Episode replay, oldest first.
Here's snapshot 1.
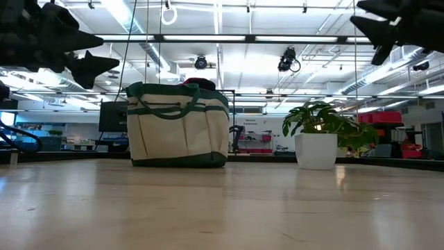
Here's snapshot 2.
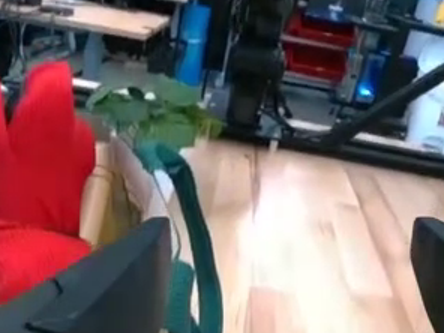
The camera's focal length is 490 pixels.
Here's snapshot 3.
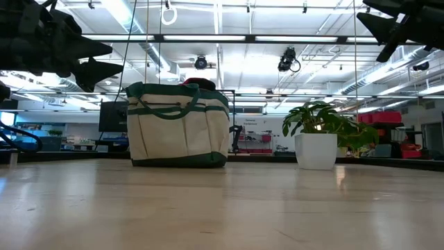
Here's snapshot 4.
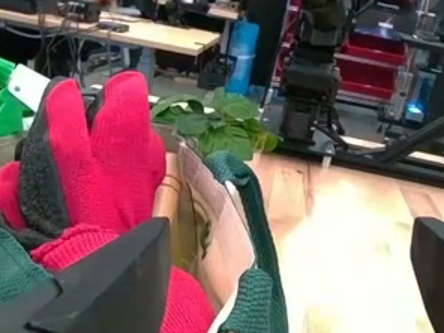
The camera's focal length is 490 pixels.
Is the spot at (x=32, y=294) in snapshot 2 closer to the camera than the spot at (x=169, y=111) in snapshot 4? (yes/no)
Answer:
yes
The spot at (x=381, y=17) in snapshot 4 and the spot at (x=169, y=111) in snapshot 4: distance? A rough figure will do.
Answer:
4.25 meters
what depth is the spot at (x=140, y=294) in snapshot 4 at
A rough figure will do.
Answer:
0.09 meters
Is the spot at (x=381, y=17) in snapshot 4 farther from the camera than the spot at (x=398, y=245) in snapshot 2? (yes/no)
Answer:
yes
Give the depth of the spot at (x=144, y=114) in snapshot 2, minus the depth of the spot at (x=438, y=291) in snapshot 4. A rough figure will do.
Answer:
0.36 meters
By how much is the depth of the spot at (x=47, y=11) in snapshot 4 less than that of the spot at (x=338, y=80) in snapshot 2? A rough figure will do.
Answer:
2.28 meters
